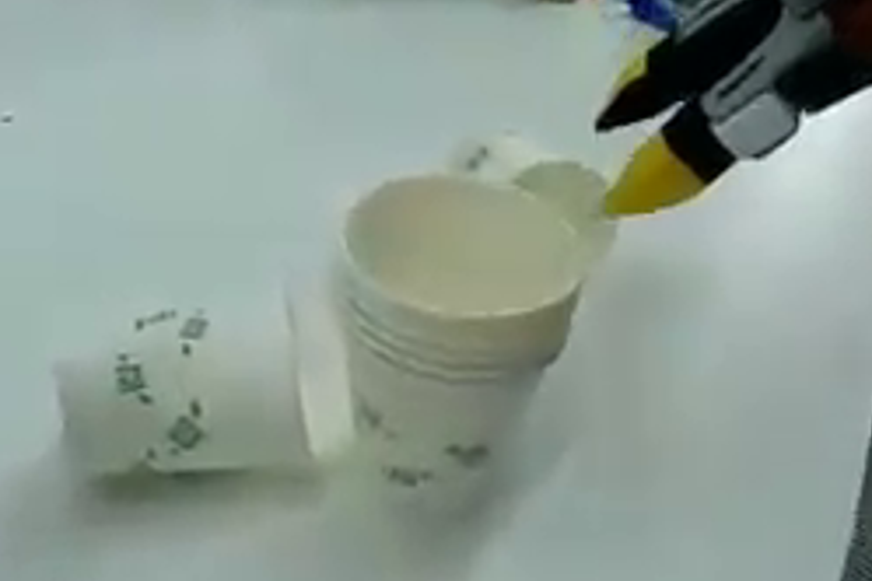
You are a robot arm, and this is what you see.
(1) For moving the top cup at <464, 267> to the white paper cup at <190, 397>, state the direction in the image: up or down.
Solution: Down
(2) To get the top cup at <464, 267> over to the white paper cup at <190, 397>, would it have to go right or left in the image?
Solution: Left
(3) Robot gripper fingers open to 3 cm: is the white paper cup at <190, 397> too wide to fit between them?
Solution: Yes
